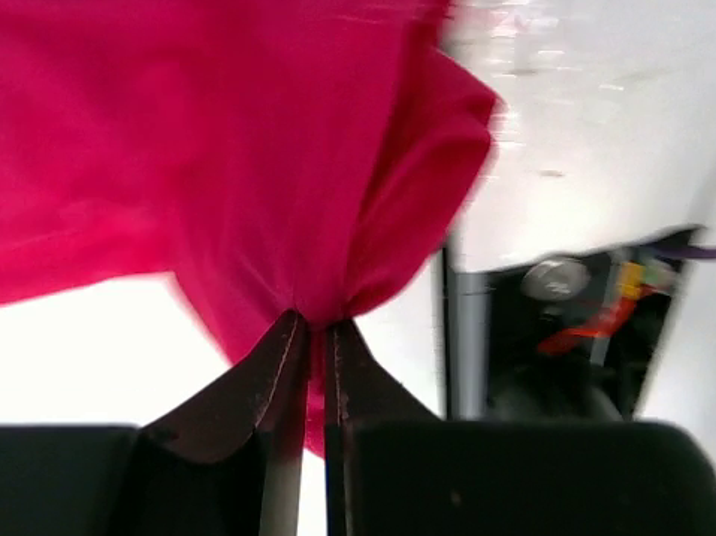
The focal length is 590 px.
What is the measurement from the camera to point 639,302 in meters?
0.334

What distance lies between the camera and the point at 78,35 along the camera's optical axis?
0.606 feet

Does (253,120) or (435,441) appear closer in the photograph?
(435,441)

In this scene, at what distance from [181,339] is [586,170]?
0.697ft

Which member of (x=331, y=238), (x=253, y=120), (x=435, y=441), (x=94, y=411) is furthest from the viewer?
(x=94, y=411)

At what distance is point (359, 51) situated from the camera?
16.5cm

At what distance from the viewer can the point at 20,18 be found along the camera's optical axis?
0.178 m

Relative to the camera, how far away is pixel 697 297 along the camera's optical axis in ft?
1.115

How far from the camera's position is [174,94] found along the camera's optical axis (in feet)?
0.659

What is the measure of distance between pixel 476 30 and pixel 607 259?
15.1 centimetres

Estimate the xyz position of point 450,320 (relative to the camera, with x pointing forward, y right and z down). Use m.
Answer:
(0.322, 0.050, 0.028)

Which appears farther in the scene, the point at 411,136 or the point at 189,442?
the point at 411,136

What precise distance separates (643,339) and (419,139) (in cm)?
27.4

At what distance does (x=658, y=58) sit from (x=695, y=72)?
0.064 ft

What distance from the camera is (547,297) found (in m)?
0.324

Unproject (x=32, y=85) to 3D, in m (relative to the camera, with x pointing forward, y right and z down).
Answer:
(0.192, -0.110, -0.062)

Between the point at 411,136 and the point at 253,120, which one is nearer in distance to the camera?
the point at 411,136

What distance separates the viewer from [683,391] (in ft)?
1.337

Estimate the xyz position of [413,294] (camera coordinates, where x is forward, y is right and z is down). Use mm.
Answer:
(303, 28, 14)

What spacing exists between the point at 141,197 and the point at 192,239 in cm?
2.6

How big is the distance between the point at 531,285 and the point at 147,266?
196 mm

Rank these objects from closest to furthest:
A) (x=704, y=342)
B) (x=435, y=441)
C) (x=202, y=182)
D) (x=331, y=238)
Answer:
(x=435, y=441), (x=331, y=238), (x=202, y=182), (x=704, y=342)

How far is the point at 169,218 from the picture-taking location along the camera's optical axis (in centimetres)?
23.0
